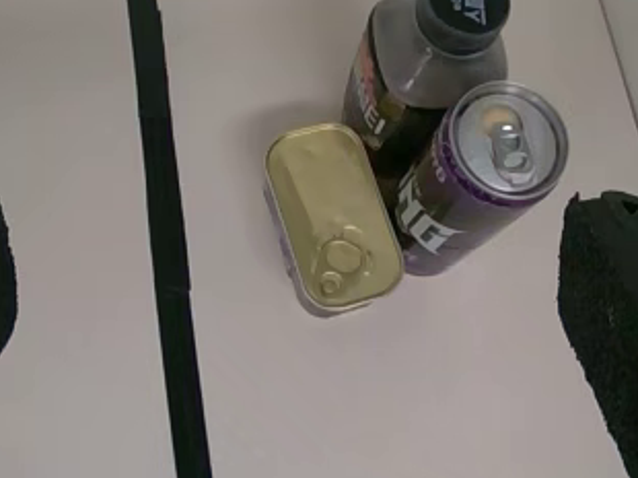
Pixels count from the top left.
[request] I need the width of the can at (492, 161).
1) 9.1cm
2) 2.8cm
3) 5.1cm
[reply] 3
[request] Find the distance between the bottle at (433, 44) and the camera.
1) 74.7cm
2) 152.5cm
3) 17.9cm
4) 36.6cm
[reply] 4
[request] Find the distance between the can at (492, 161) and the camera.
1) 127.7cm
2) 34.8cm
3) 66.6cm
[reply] 2
